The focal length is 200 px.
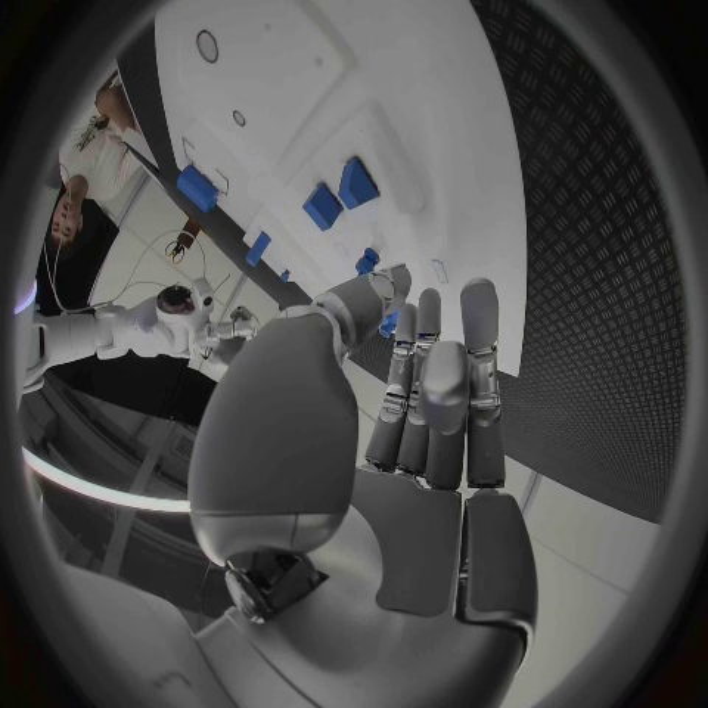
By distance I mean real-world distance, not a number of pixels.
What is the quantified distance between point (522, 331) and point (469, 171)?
0.343 ft

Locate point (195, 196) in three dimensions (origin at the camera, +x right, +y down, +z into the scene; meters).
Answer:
(-0.229, -0.178, 0.193)

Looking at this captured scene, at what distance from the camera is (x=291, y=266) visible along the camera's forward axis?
10.99 inches

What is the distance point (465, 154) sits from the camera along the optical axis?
61mm

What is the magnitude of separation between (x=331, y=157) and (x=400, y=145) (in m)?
0.04

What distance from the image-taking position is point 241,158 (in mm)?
132

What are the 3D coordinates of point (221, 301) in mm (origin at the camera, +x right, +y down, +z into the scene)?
(-1413, -435, 1767)

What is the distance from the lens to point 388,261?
0.16m

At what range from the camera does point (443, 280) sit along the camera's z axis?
5.43 inches

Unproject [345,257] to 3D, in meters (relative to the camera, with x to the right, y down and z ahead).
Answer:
(-0.012, -0.077, 0.190)

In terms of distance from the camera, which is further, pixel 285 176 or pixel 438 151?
pixel 285 176

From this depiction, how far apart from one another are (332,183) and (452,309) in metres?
0.12

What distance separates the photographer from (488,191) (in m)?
0.07

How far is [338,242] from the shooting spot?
175 millimetres

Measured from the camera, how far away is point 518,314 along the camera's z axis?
0.11 meters

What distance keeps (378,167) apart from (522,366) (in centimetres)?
18.8

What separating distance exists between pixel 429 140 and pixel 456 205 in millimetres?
30

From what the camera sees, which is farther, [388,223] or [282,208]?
[282,208]

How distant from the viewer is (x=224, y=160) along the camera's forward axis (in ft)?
0.43

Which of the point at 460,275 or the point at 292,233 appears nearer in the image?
the point at 460,275

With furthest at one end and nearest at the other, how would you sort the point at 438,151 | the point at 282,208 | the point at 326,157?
the point at 282,208 > the point at 326,157 > the point at 438,151

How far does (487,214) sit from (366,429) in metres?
1.41

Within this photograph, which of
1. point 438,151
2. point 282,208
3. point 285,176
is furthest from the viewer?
point 282,208
